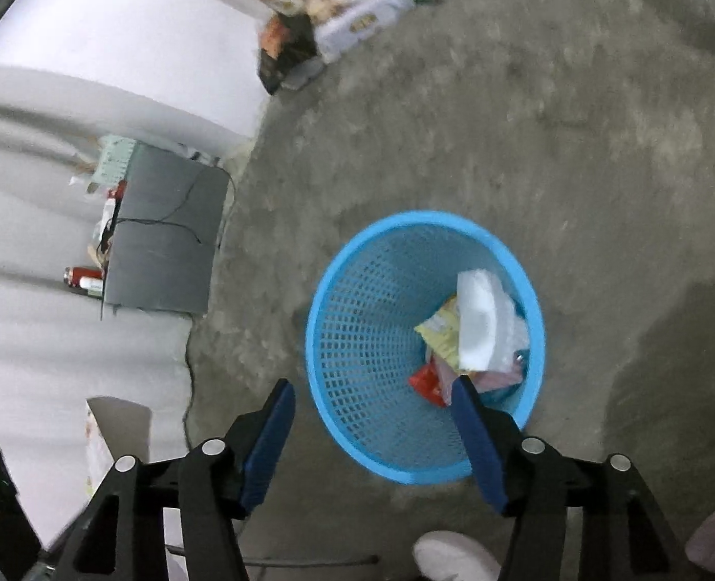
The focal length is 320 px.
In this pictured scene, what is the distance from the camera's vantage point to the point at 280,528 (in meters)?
0.690

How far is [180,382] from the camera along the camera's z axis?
3.706ft

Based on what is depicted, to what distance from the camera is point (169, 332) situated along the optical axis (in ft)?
3.636

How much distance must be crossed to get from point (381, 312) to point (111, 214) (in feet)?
3.664

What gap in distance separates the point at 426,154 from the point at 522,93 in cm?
23.3

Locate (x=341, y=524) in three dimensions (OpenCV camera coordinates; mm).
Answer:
(-42, 512, 561)

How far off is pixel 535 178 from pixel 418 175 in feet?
0.745

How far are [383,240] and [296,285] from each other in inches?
17.03

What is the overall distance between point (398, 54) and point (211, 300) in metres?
1.032

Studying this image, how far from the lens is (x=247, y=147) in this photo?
111.8 cm

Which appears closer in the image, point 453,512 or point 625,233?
point 625,233

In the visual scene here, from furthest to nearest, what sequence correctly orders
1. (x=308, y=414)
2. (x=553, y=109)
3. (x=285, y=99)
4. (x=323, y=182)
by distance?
(x=285, y=99) → (x=323, y=182) → (x=308, y=414) → (x=553, y=109)

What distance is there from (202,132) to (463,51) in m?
0.952

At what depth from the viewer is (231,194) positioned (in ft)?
3.694

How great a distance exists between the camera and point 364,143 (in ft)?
2.281

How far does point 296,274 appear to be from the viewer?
76.9 cm

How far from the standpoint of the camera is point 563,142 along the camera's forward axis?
0.396m

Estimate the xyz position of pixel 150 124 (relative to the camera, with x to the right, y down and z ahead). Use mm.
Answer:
(-785, -638, 889)

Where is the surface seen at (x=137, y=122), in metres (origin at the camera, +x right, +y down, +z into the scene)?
(-0.824, -0.640, 0.850)

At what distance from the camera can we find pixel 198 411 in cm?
108.6

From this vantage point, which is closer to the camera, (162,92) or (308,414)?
(308,414)

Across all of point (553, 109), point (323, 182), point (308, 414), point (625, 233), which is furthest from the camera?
point (323, 182)
